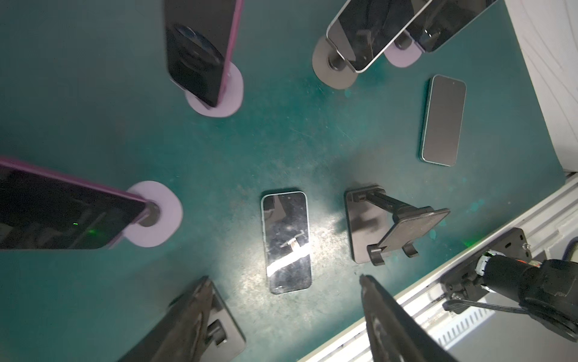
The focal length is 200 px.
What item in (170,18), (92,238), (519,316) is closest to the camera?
(170,18)

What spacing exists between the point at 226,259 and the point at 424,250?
34.4 cm

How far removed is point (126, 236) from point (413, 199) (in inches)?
18.08

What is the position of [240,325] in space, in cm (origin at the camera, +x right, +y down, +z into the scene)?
(-6.9, 21.5, 31.0)

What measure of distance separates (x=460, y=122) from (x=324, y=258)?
33.9 cm

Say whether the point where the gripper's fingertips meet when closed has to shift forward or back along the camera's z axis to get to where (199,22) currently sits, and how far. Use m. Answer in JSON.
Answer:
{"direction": "forward", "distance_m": 0.066}

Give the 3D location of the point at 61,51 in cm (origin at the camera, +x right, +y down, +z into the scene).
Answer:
(-30.1, -15.5, 27.0)

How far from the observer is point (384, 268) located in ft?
1.153

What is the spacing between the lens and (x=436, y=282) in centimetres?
36.9

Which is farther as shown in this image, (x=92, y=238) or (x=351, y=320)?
(x=351, y=320)

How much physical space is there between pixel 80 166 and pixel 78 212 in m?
0.146

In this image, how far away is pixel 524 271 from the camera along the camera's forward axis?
1.037 feet

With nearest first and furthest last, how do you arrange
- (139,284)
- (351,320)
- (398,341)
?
1. (398,341)
2. (139,284)
3. (351,320)

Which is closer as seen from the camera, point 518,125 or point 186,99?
point 186,99

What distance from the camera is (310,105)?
1.078 feet

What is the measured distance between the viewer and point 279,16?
0.320 meters

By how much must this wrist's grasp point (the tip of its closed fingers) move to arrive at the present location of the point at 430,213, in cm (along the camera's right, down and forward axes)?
(16.2, -1.0, 13.2)

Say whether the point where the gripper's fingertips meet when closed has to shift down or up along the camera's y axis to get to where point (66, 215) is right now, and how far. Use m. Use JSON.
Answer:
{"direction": "up", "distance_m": 0.019}

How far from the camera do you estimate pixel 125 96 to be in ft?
0.929

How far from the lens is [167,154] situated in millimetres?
293

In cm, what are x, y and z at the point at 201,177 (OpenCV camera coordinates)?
(-12.5, 0.4, 30.0)

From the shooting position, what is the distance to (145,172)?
0.288m

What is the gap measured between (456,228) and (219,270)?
42.6cm

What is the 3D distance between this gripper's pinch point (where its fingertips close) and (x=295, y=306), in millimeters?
273

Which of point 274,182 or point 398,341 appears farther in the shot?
point 274,182

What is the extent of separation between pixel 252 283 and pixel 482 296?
418mm

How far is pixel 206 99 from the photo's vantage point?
24.2 centimetres
